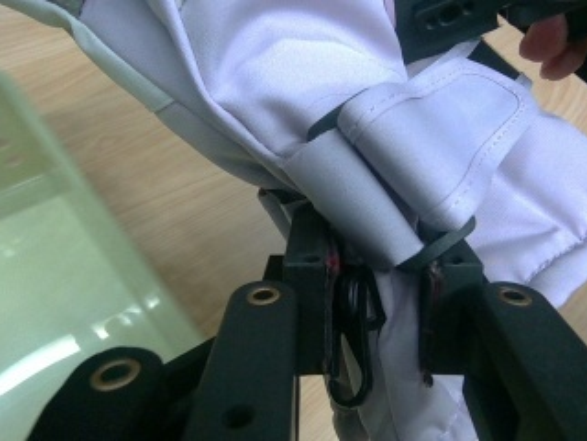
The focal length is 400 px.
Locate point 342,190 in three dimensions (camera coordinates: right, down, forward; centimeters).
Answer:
(1.0, -0.6, 7.8)

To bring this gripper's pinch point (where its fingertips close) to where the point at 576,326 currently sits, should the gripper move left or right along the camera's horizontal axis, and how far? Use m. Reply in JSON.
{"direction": "right", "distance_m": 0.202}

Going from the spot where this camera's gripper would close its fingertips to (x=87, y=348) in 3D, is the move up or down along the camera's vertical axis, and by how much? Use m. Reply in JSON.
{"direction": "down", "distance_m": 0.067}

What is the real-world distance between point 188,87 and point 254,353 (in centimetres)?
5.9

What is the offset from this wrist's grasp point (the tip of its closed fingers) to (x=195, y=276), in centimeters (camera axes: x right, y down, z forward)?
(-8.5, 3.0, 16.1)

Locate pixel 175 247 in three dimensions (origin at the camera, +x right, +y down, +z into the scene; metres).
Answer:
(-0.080, 0.018, 0.282)

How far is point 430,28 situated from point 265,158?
0.171 ft

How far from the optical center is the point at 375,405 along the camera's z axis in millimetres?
88

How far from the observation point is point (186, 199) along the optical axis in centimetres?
30.1

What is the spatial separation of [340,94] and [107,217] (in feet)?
0.779

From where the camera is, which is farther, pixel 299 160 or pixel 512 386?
pixel 299 160

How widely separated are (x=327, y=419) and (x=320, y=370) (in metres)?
0.185

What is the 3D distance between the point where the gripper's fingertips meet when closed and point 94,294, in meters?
0.208

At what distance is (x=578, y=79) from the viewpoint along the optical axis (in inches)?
17.61

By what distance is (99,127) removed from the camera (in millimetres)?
323

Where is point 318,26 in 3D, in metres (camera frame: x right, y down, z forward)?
(0.006, -0.044, 0.089)

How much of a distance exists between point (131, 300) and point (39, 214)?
3.51 inches

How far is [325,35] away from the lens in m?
0.090

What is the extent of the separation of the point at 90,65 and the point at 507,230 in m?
0.369

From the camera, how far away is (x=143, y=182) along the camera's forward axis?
0.997 feet

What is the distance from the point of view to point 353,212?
0.079 m

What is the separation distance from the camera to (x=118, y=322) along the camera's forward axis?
0.825 feet

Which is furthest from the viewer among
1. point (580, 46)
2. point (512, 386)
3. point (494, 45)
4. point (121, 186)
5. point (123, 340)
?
point (494, 45)

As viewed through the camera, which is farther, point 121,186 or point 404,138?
point 121,186

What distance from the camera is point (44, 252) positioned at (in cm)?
26.8

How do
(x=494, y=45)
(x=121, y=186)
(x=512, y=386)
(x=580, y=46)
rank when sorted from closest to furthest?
(x=512, y=386)
(x=580, y=46)
(x=121, y=186)
(x=494, y=45)

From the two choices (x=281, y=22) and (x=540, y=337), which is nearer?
(x=540, y=337)
